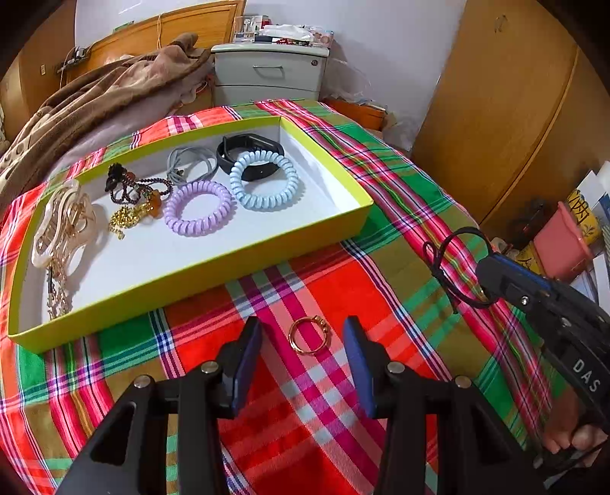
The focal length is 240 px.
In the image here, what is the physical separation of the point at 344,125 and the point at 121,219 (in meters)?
0.293

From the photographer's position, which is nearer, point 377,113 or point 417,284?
point 417,284

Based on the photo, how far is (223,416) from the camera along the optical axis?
6.2cm

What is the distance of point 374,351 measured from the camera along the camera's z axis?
0.289 feet

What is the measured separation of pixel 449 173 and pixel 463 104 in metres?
0.336

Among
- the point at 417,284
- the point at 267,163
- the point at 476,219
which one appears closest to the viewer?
the point at 417,284

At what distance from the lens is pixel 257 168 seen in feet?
0.590

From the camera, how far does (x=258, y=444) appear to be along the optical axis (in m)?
0.089

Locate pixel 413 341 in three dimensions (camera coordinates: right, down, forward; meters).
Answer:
(0.071, 0.051, 0.131)

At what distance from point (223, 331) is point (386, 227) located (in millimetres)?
144

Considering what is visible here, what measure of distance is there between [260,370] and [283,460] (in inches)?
2.02

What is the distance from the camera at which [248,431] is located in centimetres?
9.2

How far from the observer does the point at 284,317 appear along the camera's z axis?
0.129m

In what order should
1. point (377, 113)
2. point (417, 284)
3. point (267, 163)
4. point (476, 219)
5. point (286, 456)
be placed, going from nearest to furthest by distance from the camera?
point (286, 456) → point (417, 284) → point (267, 163) → point (476, 219) → point (377, 113)

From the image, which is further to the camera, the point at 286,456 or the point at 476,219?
the point at 476,219

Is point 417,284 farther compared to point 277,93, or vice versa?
point 277,93

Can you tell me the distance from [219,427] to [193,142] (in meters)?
0.227

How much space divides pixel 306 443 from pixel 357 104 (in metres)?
1.177

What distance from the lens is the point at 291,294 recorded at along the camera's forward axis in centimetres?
13.8

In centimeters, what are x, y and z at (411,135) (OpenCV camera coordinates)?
(65.0, -74.6, 112.8)

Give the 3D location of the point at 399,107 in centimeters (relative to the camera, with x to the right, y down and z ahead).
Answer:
(53.7, -84.9, 100.1)

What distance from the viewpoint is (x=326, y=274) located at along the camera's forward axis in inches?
5.86

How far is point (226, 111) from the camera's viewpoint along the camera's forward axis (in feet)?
0.851
